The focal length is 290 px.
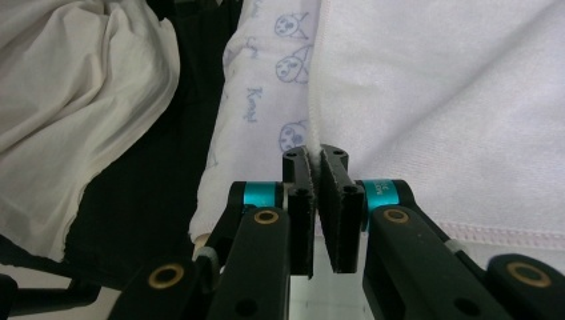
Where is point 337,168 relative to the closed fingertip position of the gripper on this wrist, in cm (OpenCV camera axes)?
(0.9, -0.4, -2.0)

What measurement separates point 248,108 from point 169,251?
0.180m

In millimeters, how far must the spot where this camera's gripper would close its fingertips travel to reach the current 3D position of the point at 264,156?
50

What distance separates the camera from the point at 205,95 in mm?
363

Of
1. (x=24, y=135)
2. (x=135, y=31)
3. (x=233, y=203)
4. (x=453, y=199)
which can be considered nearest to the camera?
(x=233, y=203)

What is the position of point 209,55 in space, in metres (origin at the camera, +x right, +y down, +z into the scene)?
(-0.096, -0.138, 0.382)

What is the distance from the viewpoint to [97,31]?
33.8 centimetres

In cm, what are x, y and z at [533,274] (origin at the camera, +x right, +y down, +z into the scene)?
(4.7, 2.2, 5.4)

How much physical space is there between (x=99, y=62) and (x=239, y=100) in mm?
247

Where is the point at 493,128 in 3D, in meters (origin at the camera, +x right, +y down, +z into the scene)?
(0.108, -0.016, 0.147)

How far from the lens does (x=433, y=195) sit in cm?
14.0

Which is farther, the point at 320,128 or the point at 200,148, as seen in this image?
the point at 200,148

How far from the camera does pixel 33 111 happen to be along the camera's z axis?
0.981 feet

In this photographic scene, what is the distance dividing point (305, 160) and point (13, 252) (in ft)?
1.312

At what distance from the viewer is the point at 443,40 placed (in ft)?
0.586

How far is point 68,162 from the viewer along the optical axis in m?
0.296

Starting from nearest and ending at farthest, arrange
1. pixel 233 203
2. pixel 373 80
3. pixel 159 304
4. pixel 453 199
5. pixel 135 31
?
pixel 159 304, pixel 233 203, pixel 453 199, pixel 373 80, pixel 135 31

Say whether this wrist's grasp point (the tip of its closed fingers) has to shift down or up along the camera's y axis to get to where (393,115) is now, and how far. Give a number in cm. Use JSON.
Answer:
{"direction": "up", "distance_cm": 3.1}

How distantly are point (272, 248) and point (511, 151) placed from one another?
143 mm

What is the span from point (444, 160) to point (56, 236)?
1.210 ft

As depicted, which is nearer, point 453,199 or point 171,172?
point 453,199

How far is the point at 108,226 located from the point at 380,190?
0.966 ft

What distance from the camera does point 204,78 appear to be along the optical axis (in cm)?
37.1

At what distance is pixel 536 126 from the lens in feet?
0.475

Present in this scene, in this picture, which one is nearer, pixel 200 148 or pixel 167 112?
pixel 200 148

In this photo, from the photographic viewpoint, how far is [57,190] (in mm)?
296

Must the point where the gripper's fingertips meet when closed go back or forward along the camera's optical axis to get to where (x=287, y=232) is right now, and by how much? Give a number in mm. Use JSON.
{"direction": "back", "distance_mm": 47}
